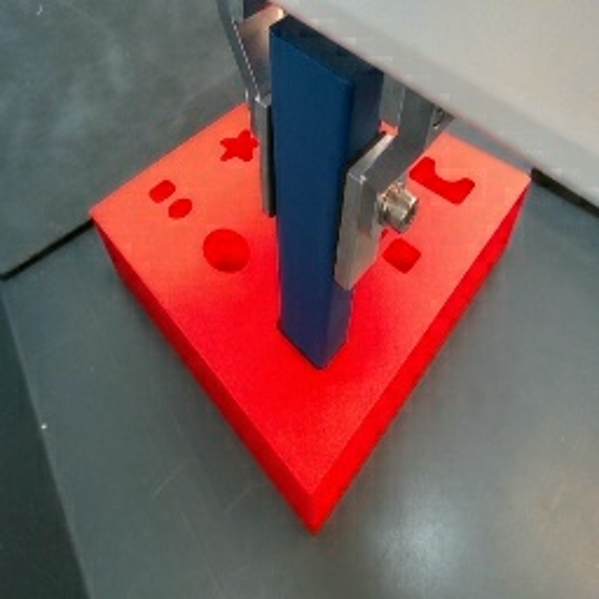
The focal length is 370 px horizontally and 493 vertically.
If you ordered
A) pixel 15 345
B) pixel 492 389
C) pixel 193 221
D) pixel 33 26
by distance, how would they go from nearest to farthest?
1. pixel 492 389
2. pixel 193 221
3. pixel 15 345
4. pixel 33 26

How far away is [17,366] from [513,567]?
12.90 inches

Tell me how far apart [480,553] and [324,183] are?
0.543 feet

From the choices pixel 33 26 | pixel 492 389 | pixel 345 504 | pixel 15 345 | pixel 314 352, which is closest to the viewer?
pixel 314 352

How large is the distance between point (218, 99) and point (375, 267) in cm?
26.1

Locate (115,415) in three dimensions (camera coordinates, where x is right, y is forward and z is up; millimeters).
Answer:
(-118, 242, -57)

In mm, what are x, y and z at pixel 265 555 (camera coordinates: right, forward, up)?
(-14, 193, -101)

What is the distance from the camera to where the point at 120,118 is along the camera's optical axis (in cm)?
35.0

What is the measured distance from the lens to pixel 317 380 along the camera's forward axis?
0.614ft

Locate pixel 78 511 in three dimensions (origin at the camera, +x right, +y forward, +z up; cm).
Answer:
(-12.6, 21.3, -9.2)

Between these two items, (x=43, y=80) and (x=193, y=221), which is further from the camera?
(x=43, y=80)

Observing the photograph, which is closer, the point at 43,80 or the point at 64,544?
the point at 64,544

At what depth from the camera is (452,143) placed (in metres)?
0.28

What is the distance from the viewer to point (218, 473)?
0.22 metres

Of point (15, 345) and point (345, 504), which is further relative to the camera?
point (15, 345)

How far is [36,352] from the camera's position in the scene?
0.900 feet

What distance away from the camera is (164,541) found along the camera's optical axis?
201mm

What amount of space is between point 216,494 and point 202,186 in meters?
0.17

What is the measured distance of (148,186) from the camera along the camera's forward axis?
0.28 m

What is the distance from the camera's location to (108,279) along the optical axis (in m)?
0.31

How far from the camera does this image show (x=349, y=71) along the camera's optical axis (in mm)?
97

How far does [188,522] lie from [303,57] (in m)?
0.19

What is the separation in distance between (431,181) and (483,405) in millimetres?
120
